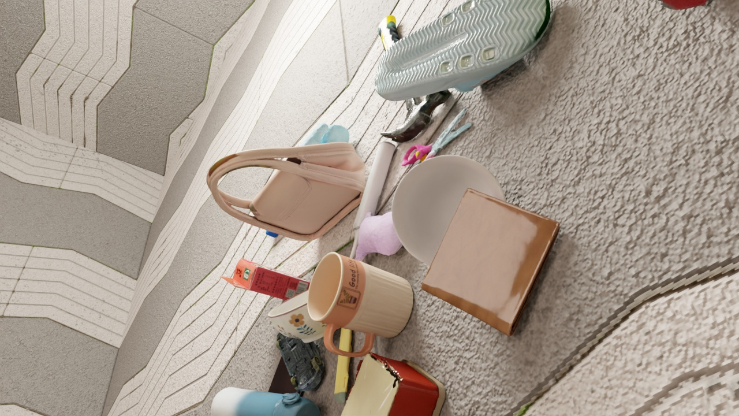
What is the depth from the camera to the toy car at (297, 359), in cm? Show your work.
Edges: (279, 333), (302, 392)
Real span across the line of sight ≈ 9.5 cm
Span in the image = √((302 - 279)² + (392 - 333)²) = 63 px
Focal length ≈ 530 px
Depth = focal length × real span / span in the image = 530 × 9.5 / 63 = 79.9 cm
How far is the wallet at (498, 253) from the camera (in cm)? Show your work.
Edges: (514, 205), (465, 311)
Real span across the line of sight ≈ 11.3 cm
Span in the image = √((514 - 465)² + (311 - 205)²) = 117 px
Depth = focal length × real span / span in the image = 530 × 11.3 / 117 = 51.2 cm
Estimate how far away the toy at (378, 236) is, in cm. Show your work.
Edges: (388, 212), (388, 256)
Real span across the line of sight ≈ 6.0 cm
Span in the image = 256 - 212 = 44 px
Depth = focal length × real span / span in the image = 530 × 6.0 / 44 = 72.3 cm
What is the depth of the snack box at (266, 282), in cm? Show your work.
Edges: (236, 265), (307, 290)
Real span across the line of sight ≈ 13.3 cm
Span in the image = √((307 - 236)² + (290 - 265)²) = 75 px
Depth = focal length × real span / span in the image = 530 × 13.3 / 75 = 94.0 cm
